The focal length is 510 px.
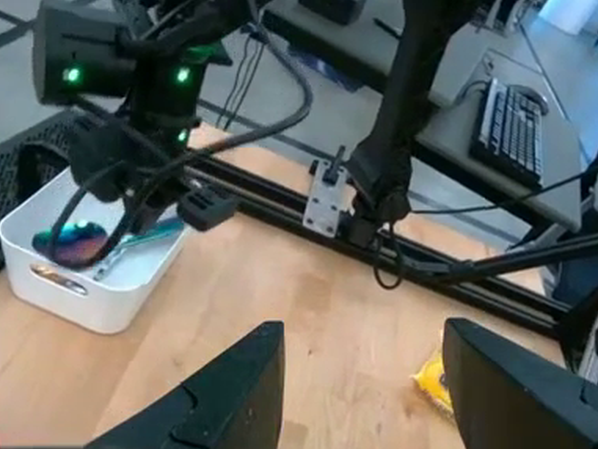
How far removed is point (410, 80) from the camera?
569 mm

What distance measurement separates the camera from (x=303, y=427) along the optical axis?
1.659ft

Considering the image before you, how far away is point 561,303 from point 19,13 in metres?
2.847

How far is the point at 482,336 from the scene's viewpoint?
92mm

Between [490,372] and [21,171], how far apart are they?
693 millimetres

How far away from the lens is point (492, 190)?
95.2cm

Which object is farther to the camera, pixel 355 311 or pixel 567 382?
pixel 355 311

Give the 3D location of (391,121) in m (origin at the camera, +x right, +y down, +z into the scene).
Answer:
(0.113, -0.124, 0.619)

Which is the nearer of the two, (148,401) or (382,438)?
(148,401)

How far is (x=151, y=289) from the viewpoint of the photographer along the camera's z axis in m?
0.550

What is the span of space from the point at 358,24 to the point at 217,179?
53.4 cm

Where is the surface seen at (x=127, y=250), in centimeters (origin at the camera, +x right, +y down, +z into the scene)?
(-19.5, 3.0, 58.6)

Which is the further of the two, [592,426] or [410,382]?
[410,382]

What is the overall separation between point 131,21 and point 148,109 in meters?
0.068

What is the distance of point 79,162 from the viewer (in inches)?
17.07

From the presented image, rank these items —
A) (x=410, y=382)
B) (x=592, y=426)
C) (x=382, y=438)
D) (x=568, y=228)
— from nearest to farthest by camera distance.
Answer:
(x=592, y=426) → (x=382, y=438) → (x=410, y=382) → (x=568, y=228)

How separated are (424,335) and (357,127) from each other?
2.356 m

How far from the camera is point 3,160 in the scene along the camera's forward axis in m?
1.007

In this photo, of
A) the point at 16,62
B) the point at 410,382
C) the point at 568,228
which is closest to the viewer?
the point at 410,382

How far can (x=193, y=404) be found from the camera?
0.068 meters

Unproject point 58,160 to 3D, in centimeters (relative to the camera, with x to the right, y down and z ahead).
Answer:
(-29.3, -7.7, 63.2)

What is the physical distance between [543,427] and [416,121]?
0.579 m

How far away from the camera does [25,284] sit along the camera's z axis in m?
0.489
